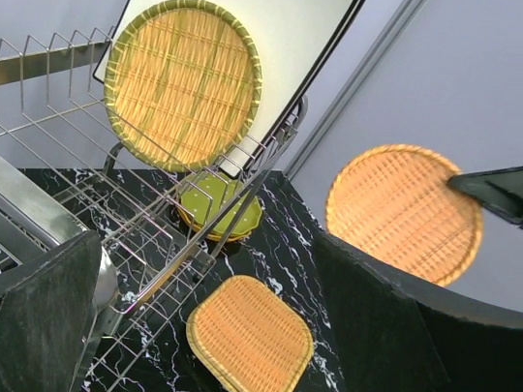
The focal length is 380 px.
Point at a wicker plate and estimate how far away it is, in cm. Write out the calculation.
Position in the image: (184, 81)
Opposite edges: (118, 135), (247, 31)
Apparent size = sqrt((247 - 118)^2 + (135 - 31)^2) = 166 px
True size: about 17.6 cm
Distance from the camera = focal length * true size / apparent size = 380 * 17.6 / 166 = 40.3 cm
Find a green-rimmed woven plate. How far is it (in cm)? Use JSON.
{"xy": [197, 202], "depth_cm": 84.8}
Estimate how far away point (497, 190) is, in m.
0.42
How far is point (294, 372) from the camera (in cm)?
62.7
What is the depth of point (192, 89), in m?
0.40
